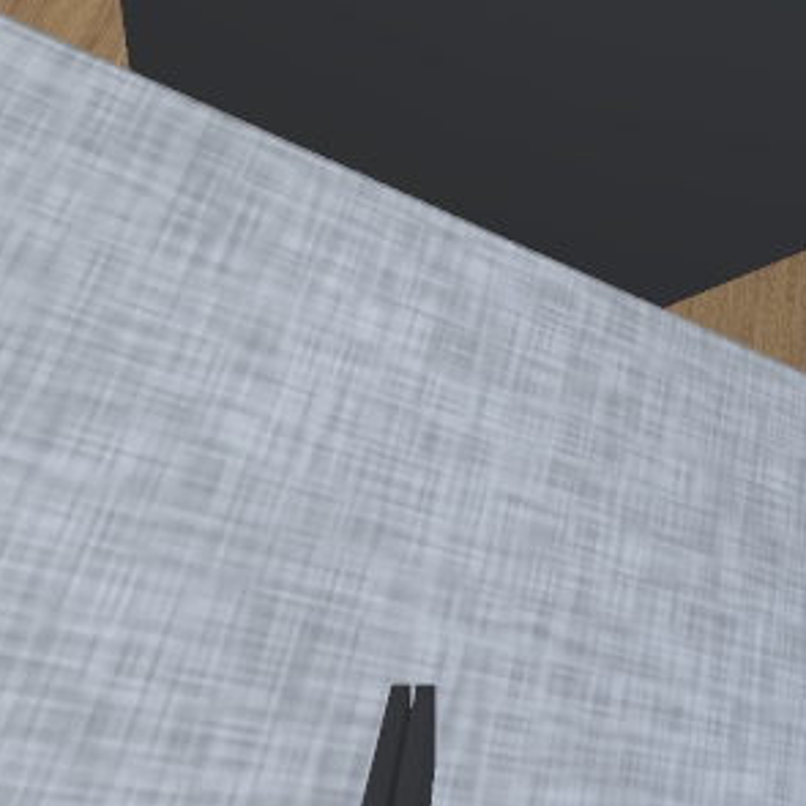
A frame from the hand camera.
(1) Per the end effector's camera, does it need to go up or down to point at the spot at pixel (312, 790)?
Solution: Direction: down.
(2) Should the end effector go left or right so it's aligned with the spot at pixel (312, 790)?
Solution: The answer is left.
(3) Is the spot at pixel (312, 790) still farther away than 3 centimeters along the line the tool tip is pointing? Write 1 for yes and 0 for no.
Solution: 0
